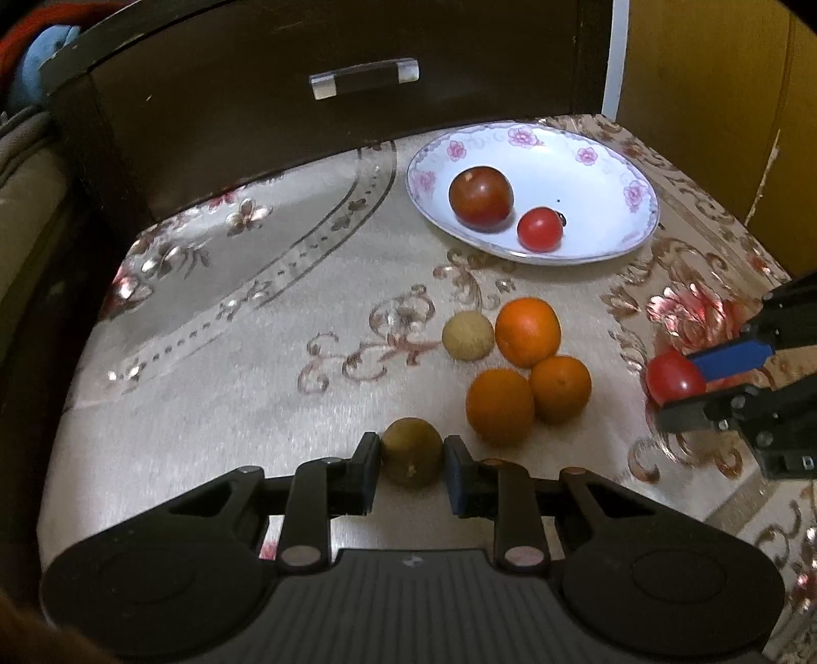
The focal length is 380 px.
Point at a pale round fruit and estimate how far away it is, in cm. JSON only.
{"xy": [466, 333], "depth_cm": 18.3}
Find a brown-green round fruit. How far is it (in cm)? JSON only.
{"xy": [409, 443], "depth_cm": 14.9}
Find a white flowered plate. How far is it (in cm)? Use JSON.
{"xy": [608, 204], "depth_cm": 24.3}
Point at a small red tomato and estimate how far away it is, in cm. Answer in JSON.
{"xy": [540, 231], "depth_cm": 20.9}
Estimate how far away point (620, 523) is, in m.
0.062
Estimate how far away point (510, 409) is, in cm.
15.3
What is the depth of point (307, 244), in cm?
25.6
